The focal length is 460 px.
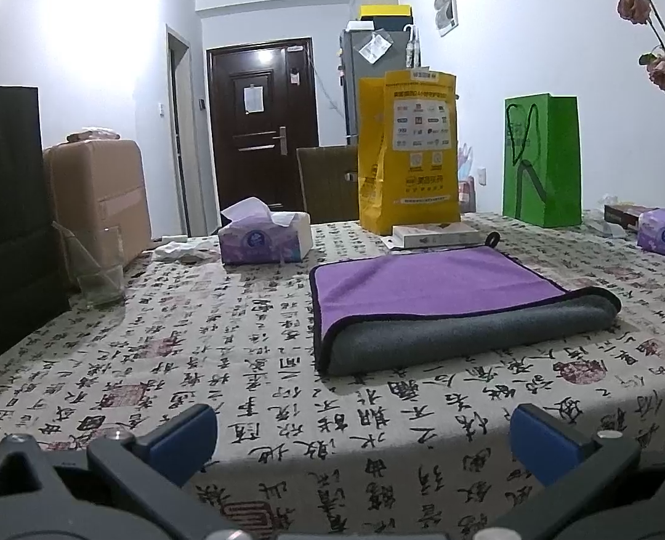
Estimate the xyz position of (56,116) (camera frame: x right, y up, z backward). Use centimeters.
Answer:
(-190.4, 107.3, -263.2)

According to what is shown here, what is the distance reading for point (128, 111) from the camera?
9.023ft

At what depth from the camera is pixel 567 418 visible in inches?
10.68

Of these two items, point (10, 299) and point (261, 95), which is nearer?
point (10, 299)

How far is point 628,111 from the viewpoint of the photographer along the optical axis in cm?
102.2

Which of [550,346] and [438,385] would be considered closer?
[438,385]

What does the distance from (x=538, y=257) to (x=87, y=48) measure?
10.620ft

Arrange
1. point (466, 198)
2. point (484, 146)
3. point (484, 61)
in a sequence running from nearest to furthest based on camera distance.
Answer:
point (484, 61), point (484, 146), point (466, 198)

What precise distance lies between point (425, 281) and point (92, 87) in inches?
120.56

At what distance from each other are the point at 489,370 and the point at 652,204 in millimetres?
992

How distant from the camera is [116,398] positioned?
1.139ft

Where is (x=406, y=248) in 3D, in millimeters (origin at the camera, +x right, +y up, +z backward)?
(120, 35, -741)

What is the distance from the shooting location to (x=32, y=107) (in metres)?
0.505

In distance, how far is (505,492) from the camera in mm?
277

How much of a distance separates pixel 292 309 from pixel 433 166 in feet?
1.490

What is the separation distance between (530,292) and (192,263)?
0.554m

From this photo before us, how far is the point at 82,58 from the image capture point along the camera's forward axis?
2641mm

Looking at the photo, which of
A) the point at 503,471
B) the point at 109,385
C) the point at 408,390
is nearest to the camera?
the point at 503,471

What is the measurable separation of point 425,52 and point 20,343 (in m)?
3.186

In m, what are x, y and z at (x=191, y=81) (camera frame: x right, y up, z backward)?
(-1.444, 1.915, -4.257)

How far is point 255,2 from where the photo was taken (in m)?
4.313

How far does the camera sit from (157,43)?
3162mm

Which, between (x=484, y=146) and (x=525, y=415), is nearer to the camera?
(x=525, y=415)
